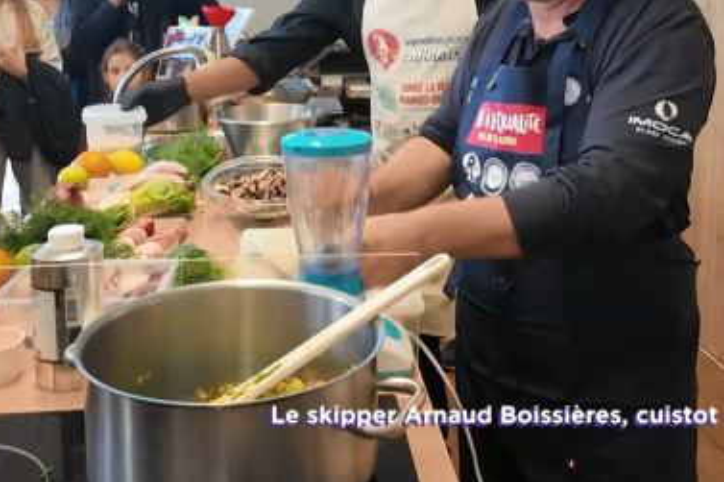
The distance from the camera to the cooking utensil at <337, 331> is 1.152 meters.
